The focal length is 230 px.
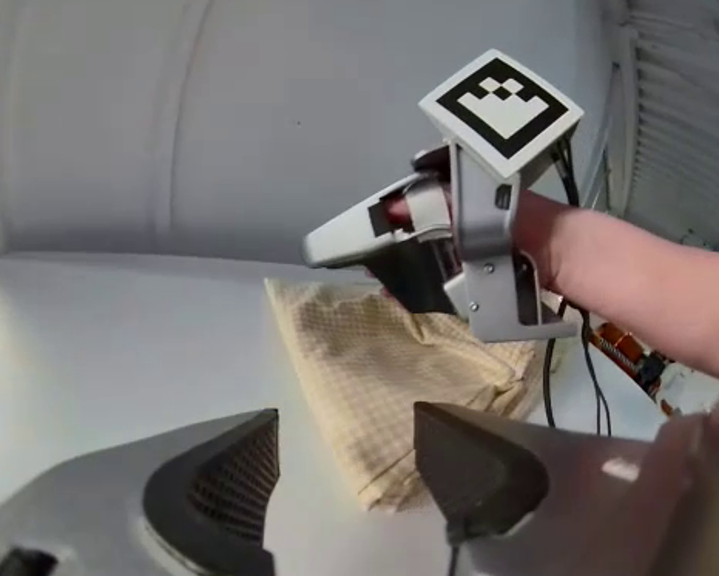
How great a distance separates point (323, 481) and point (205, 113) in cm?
40.7

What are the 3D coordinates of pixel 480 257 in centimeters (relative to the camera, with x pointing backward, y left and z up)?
(-11.8, -6.4, 1.7)

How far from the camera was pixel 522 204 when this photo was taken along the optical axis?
0.412 feet

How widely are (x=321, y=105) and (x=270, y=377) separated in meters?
0.376

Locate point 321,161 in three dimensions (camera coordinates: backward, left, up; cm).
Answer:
(-35.2, 5.8, 20.7)

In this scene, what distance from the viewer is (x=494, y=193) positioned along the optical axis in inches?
3.90

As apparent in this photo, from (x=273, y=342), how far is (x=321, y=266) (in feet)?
0.263

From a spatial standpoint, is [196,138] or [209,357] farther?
[196,138]

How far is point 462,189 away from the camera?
0.341ft

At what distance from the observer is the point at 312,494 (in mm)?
97

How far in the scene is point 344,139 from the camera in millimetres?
351

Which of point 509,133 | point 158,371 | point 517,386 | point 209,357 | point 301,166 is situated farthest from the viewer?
point 301,166

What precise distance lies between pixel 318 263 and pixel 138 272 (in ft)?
0.746

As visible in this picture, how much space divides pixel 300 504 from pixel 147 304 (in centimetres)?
21.0

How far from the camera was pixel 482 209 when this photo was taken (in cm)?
10.1

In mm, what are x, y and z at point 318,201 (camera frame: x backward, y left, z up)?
(-384, 68, 149)

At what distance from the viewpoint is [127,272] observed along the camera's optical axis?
0.644ft

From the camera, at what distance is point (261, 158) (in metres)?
0.302

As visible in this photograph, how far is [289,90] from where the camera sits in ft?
0.887

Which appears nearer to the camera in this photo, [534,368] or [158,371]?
[158,371]

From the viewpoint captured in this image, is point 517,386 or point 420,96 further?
point 420,96

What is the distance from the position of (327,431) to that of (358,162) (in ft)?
1.315

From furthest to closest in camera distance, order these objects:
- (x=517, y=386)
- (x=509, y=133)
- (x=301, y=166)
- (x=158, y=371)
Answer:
(x=301, y=166) → (x=517, y=386) → (x=158, y=371) → (x=509, y=133)
